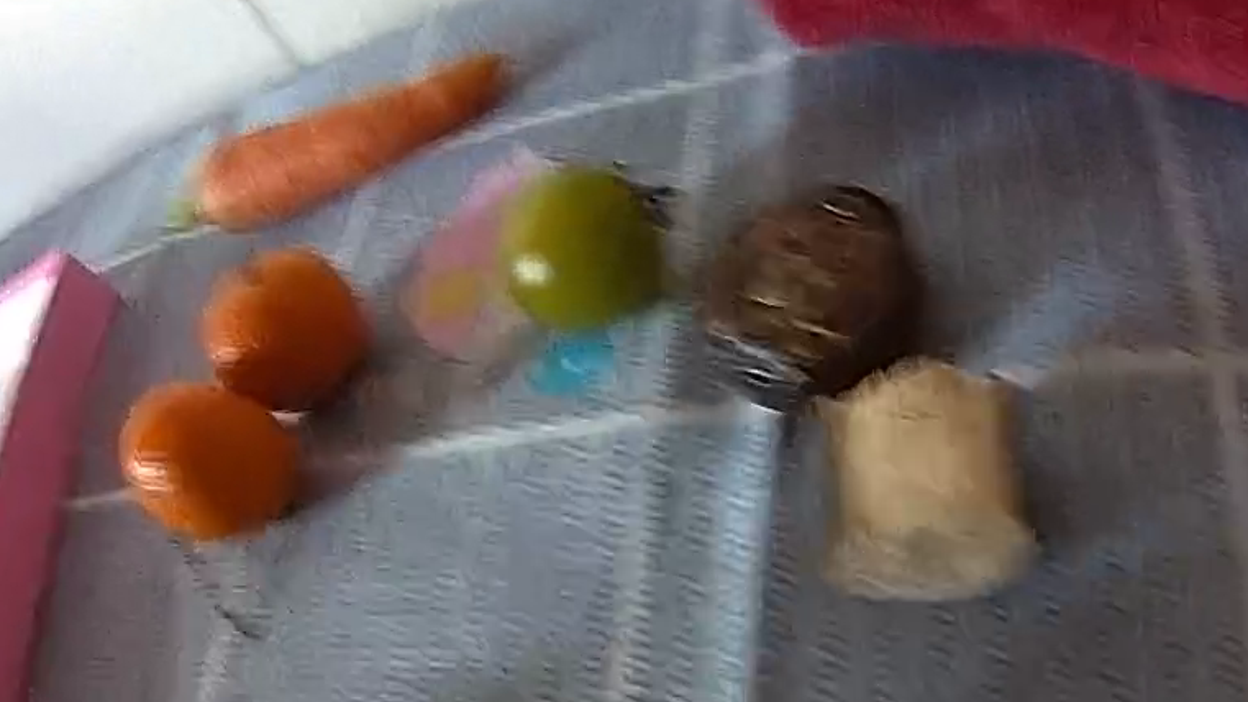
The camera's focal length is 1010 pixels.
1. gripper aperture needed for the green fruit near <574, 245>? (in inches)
About 1.3 in, judging by the image.
